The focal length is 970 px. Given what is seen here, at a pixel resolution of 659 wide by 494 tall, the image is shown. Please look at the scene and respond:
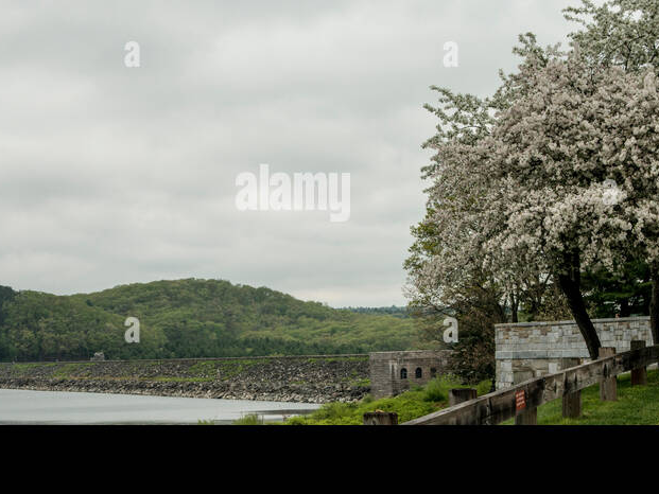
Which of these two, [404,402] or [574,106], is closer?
[574,106]

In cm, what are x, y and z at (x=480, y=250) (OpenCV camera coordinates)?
(354, 9, 2295)

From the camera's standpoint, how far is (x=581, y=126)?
68.2 ft

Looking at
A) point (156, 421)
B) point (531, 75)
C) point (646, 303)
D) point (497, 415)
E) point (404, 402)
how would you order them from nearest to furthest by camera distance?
point (497, 415), point (531, 75), point (404, 402), point (646, 303), point (156, 421)

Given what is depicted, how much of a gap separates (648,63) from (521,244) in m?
7.60

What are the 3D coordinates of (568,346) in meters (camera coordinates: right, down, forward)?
(8.41, 3.49, 34.54)

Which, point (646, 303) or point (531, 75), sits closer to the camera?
point (531, 75)

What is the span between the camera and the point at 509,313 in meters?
59.6

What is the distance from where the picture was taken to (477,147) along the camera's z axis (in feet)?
74.5

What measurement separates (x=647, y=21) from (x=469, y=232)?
7359mm

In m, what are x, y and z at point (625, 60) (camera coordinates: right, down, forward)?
(7.72, -4.86, 25.62)

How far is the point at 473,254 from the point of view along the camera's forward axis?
23444mm

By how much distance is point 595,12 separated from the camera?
26.0m

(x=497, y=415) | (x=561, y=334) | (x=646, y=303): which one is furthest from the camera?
(x=646, y=303)

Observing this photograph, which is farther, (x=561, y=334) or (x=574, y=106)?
(x=561, y=334)

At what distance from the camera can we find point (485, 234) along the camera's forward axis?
22320 mm

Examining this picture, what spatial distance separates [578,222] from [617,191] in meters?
1.04

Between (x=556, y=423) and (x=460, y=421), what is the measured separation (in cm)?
594

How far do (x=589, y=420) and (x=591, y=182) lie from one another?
7053mm

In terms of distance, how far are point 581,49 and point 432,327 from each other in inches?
1437

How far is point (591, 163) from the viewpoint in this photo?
67.6 ft

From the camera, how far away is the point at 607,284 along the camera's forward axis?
5121 centimetres
